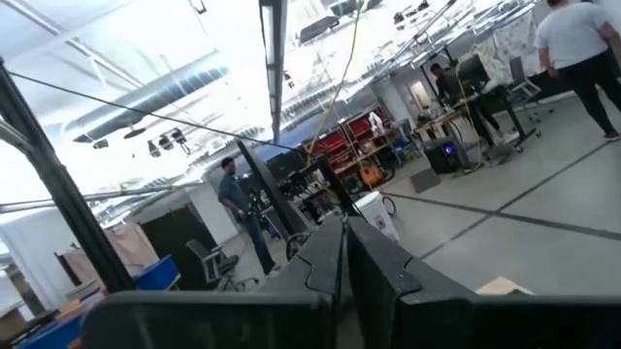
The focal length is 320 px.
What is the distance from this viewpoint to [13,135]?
554 mm

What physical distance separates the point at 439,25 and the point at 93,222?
220.06 inches

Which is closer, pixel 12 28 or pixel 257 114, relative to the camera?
pixel 12 28

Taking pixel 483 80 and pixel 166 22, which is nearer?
pixel 166 22

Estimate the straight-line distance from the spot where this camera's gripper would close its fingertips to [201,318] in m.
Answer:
0.079

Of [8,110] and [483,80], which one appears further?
[483,80]

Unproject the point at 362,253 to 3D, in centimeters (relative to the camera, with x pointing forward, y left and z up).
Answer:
(7.8, -1.1, -1.9)

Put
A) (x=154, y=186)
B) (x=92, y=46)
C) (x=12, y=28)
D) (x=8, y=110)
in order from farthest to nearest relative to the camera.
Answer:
(x=154, y=186), (x=92, y=46), (x=12, y=28), (x=8, y=110)

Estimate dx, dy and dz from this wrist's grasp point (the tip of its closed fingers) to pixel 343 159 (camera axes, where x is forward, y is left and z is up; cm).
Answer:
(522.0, -45.9, 29.7)

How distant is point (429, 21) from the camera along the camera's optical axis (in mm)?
4964

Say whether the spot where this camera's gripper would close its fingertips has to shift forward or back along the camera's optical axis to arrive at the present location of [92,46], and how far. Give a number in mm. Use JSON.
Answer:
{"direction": "forward", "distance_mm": 2646}

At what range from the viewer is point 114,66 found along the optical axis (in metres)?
3.122

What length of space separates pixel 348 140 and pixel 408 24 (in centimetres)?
204.3

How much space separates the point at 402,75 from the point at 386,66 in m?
0.327

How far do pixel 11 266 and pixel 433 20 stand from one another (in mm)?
6534

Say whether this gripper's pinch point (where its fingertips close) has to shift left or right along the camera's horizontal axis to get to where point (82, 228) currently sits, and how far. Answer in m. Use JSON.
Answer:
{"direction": "left", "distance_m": 0.477}

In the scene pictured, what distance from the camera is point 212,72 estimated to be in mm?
3725

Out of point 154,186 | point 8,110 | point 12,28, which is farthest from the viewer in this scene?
point 154,186

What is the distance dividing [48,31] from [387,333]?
332.1 cm

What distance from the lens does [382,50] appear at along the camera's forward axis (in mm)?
5032

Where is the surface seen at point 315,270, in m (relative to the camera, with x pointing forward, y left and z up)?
(0.066, 0.000, -0.020)

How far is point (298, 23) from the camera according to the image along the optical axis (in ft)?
11.921

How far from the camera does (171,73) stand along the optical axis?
11.927 ft

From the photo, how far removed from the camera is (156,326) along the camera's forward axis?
0.110 feet

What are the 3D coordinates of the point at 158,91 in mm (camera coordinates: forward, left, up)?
(3618, 1834, 981)

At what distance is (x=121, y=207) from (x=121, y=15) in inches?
115.03

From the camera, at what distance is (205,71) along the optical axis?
367.2 centimetres
